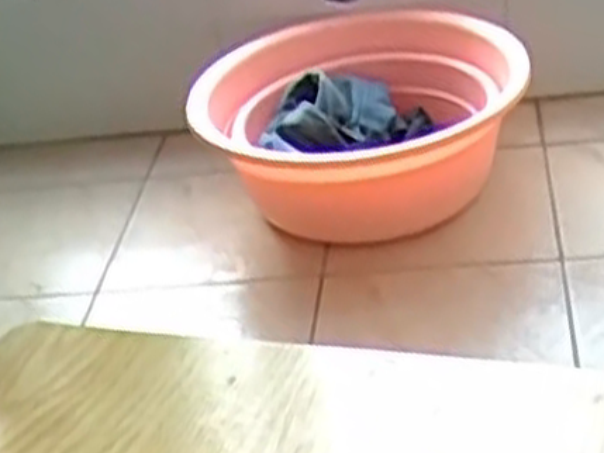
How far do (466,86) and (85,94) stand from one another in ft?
2.113

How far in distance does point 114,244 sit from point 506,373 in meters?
1.036

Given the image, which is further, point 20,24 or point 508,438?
point 20,24

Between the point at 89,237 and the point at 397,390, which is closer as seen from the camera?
the point at 397,390

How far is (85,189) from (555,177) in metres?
0.705

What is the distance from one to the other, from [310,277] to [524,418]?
2.838ft

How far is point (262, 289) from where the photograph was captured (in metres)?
1.380

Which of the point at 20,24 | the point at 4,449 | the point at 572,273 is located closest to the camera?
the point at 4,449

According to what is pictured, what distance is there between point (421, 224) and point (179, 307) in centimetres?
32.7

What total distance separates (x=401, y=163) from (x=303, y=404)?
77.1 cm

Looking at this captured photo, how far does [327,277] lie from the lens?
1395 mm

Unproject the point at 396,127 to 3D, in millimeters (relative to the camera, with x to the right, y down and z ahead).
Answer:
(133, -139, 1545)

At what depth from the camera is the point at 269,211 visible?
1.463 m

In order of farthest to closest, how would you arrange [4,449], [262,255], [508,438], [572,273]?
[262,255] → [572,273] → [4,449] → [508,438]

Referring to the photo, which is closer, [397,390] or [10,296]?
[397,390]

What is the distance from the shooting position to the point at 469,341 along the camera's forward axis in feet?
3.938

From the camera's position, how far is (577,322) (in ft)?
4.091

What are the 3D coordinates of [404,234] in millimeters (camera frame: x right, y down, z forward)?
(134, 10, 1421)

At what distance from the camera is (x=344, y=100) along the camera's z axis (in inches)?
60.78

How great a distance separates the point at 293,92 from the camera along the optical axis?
5.046 ft

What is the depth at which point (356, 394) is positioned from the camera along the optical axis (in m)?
0.571

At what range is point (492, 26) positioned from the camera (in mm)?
1542

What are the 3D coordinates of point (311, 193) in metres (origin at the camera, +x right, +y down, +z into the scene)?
(0.013, -0.041, 1.361)
